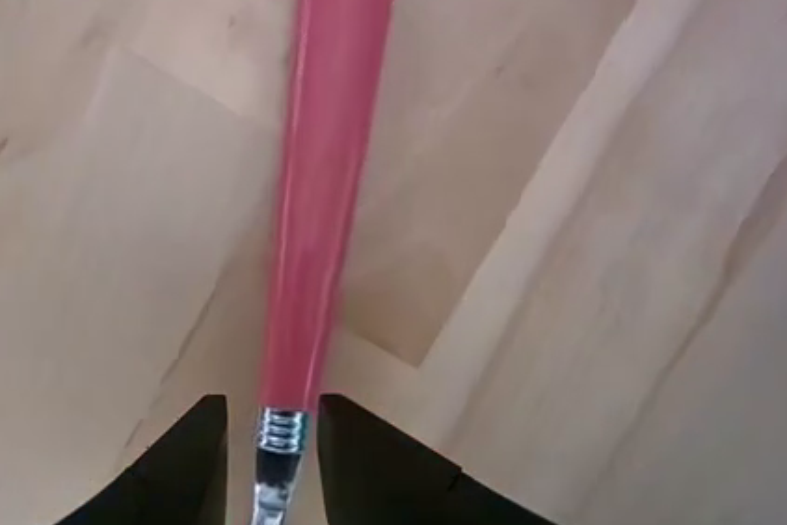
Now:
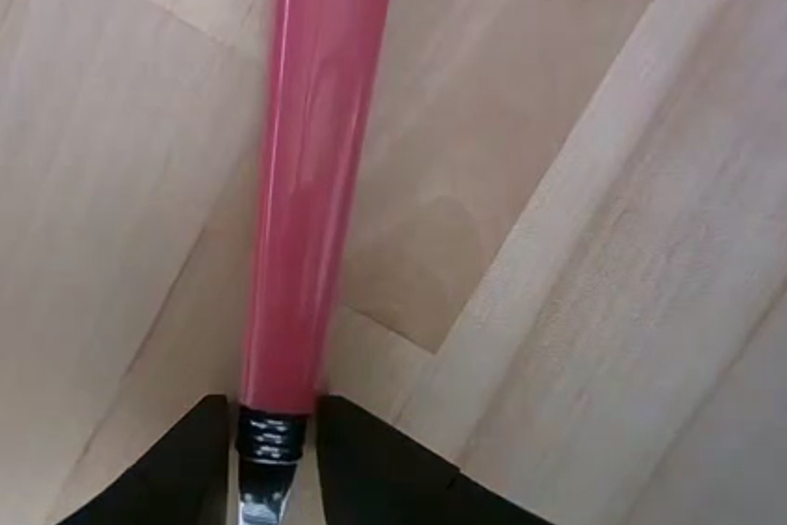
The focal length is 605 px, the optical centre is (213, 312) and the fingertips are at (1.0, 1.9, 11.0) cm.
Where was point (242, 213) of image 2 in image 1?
[261, 251]
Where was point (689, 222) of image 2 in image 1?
[619, 265]
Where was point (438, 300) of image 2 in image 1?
[420, 323]
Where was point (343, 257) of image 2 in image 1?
[343, 288]
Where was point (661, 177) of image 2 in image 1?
[595, 229]
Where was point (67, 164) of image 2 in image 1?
[121, 210]
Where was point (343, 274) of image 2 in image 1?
[341, 298]
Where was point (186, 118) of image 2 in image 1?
[218, 175]
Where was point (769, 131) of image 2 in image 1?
[677, 194]
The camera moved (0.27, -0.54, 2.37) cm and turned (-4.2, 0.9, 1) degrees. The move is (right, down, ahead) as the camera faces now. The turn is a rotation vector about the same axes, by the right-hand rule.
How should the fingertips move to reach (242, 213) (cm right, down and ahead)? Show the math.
In image 1: (261, 251)
Lens distortion: small
Corrected for the turn = (261, 251) rotated by (4.2, -0.9, -1) degrees = (250, 205)
Parallax in x = 250 - 242 = 8 px, too small to triangulate
Depth: about 9.8 cm
Right of the camera = (x - centre x) * depth / focal length = (242 - 213) * 9.8 / 605 = 0.5 cm
Down from the camera = (y - centre y) * depth / focal length = (213 - 312) * 9.8 / 605 = -1.6 cm
From the fingertips = (right, down, depth) - fingertips = (0.5, -1.6, 9.8) - (1.0, 1.9, 11.0) = (-0.5, -3.5, -1.2) cm
Between the fingers? no
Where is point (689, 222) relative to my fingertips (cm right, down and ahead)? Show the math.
In image 1: (619, 265)
Lens distortion: small
Corrected for the turn = (619, 265) rotated by (4.2, -0.9, -1) degrees = (608, 214)
Parallax in x = 608 - 689 = -81 px
Pixels from centre = 608 - 213 = 395 px
Depth = (focal length * move right - pixels from centre * move ahead) / parallax = (605 * 0.27 - 395 * 2.37) / (-81) = (163.35 - 936.15) / (-81) = -772.8 / (-81) = 9.5 cm
Right of the camera = (x - centre x) * depth / focal length = (689 - 213) * 9.5 / 605 = 7.5 cm
Down from the camera = (y - centre y) * depth / focal length = (222 - 312) * 9.5 / 605 = -1.4 cm
From the fingertips = (right, down, depth) - fingertips = (7.5, -1.4, 9.5) - (1.0, 1.9, 11.0) = (6.5, -3.3, -1.5) cm
Between the fingers? no
